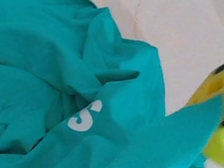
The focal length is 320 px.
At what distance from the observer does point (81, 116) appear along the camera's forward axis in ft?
0.883

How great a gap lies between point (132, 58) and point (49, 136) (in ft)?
0.442

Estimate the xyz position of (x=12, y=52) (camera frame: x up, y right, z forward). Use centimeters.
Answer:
(3.1, -9.8, 31.2)

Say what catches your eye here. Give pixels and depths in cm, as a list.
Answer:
- white print letter (83,119): 26.8 cm
- stitched hem strip (147,161): 8.4 cm

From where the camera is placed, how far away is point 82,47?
341mm

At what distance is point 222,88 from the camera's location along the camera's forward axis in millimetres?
176

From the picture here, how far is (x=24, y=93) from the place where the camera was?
296 mm

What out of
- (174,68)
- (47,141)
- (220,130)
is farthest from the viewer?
(174,68)

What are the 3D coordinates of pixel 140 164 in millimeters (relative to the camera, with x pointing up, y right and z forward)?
(-20, 7, 83)

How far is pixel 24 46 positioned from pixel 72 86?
0.070m

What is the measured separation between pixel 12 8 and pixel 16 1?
1.8 cm

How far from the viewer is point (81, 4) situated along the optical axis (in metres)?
0.431

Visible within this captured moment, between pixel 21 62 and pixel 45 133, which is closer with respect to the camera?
pixel 45 133

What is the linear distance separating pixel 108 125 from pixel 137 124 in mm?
39

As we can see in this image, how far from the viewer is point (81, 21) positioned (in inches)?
15.37

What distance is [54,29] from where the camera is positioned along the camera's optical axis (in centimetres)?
35.2

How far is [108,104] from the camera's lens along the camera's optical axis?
0.273 metres

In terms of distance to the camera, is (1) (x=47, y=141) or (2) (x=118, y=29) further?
(2) (x=118, y=29)
